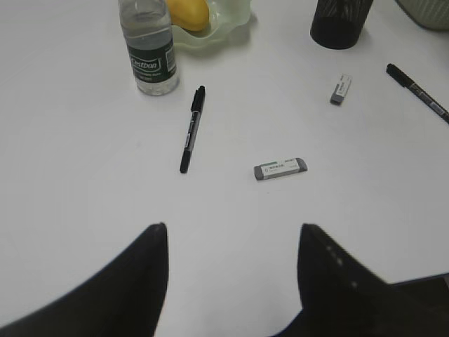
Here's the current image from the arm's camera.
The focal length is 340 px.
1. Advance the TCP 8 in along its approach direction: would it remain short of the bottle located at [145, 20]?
yes
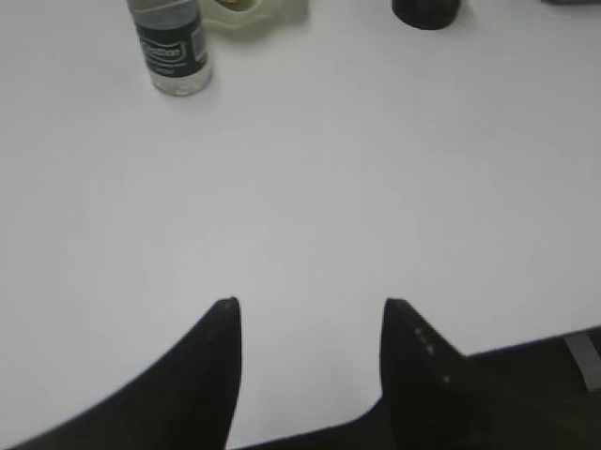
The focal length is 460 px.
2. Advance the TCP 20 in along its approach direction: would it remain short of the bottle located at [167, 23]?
no
